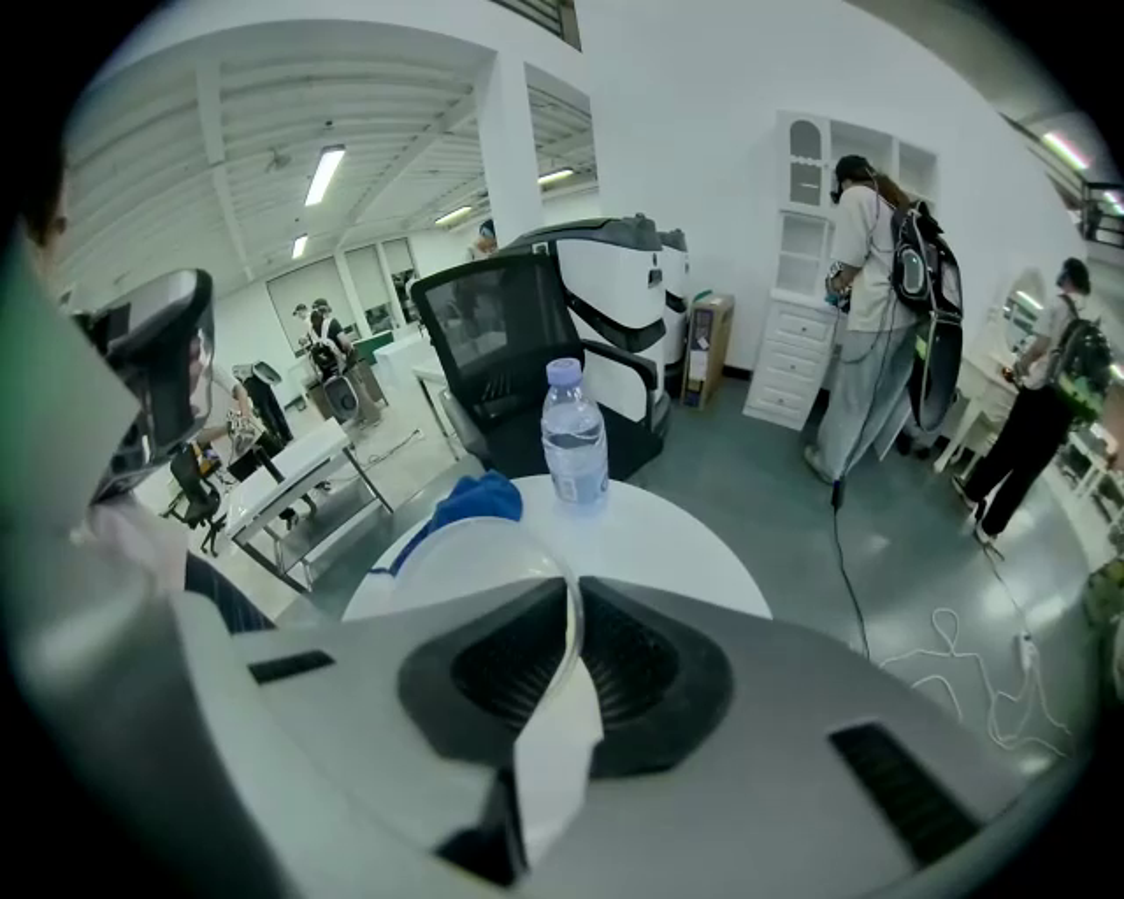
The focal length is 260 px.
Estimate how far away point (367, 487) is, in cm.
116.8
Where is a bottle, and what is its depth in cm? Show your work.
Location: (575, 448)
Edges: (543, 437), (602, 427)
Span in the image = √((602 − 543)² + (437 − 427)²) = 60 px
Actual span ≈ 6.0 cm
Depth = focal length × actual span ÷ span in the image = 260 × 6.0 ÷ 60 = 26.0 cm
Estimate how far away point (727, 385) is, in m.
1.817
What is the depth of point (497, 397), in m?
0.835
